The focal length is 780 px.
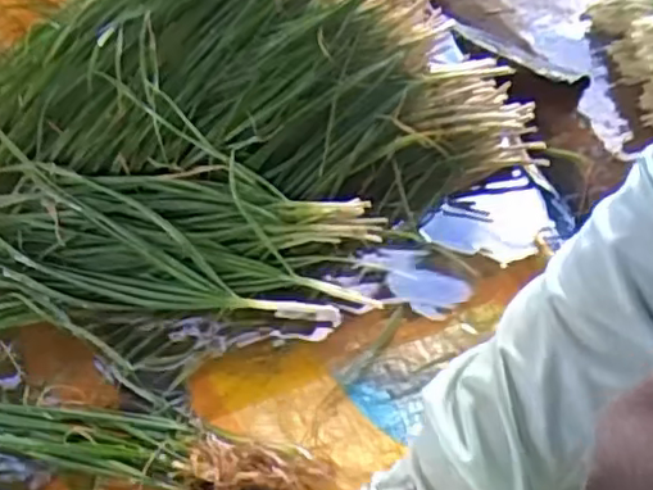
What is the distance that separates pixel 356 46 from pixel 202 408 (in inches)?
13.61

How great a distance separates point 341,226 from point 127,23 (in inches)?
10.78

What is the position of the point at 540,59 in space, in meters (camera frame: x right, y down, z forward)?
(0.228, -0.199, 0.854)

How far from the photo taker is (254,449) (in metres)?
0.53

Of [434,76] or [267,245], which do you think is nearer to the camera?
[267,245]

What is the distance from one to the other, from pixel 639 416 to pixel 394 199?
1.588 ft

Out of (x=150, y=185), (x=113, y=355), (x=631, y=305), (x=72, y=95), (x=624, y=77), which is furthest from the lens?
(x=624, y=77)

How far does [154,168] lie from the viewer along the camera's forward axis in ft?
2.19

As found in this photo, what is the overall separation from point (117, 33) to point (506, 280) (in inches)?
15.81

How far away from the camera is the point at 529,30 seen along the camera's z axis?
35.10 inches

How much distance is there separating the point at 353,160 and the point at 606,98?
0.34 m

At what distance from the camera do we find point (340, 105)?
0.69 m

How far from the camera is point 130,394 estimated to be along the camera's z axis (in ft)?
1.83

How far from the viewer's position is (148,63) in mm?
665

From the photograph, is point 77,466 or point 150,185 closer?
point 77,466

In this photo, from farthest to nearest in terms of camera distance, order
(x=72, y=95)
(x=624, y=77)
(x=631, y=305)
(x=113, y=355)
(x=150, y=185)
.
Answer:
(x=624, y=77) → (x=72, y=95) → (x=150, y=185) → (x=113, y=355) → (x=631, y=305)

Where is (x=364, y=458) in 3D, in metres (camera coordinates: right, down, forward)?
(0.026, 0.146, 0.537)

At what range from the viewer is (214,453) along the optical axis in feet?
1.72

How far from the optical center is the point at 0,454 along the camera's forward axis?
0.51 m

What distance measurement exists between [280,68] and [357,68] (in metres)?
0.07

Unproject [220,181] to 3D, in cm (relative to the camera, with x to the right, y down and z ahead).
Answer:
(-8.9, -5.3, 64.5)

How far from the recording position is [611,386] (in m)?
0.33

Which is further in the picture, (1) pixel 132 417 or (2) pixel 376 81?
(2) pixel 376 81
